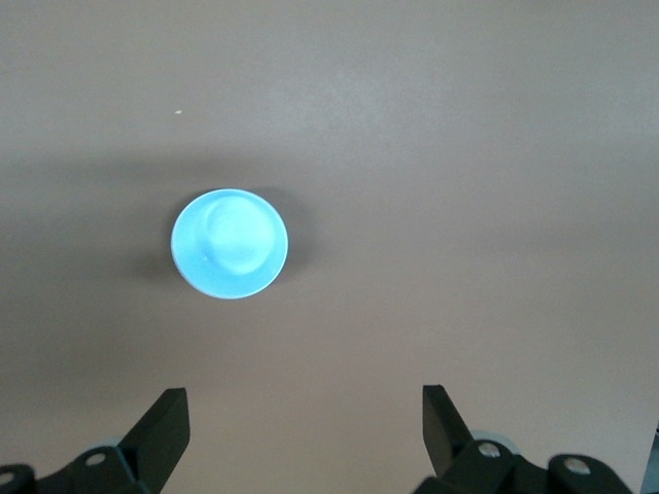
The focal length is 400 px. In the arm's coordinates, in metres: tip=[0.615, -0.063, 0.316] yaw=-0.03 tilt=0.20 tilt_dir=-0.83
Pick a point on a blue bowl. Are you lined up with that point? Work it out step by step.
Blue bowl: at (230, 237)
Where the gripper would land: (283, 239)
Offset right in the picture ≈ -0.059 m
Offset up in the picture ≈ -0.001 m
Picture right, in the arm's axes = (cos(yaw), sin(yaw)) = (cos(-0.03), sin(-0.03)) = (1.000, -0.030)
Picture up, in the arm's axes = (-sin(yaw), cos(yaw)) = (0.030, 1.000)
Move = offset right · picture right + offset up · picture up = -0.059 · (1.000, -0.030) + (-0.001) · (0.030, 1.000) = (-0.059, 0.001) m
New position = tip + move = (0.615, -0.063) + (-0.059, 0.001) = (0.556, -0.062) m
Distance to move = √((-0.059)² + 0.001²) = 0.059 m
Lined up (within 0.02 m)? 0.059 ≥ 0.02, so no
